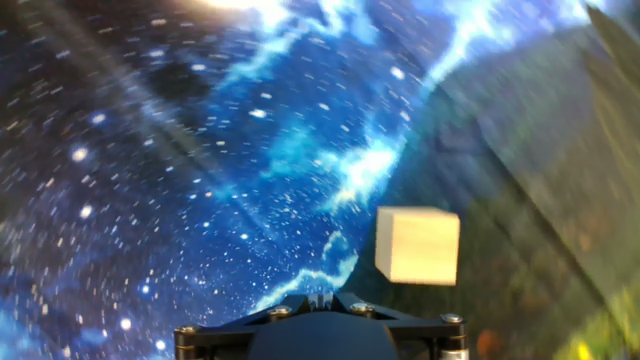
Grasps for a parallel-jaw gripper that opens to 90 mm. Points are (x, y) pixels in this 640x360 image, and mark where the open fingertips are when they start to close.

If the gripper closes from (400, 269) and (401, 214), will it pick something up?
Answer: No

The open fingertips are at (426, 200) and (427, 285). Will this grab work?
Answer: Yes

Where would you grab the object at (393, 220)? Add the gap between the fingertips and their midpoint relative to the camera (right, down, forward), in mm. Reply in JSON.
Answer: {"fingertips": [[400, 287], [401, 195]], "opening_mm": 89, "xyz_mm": [74, 53, 434]}

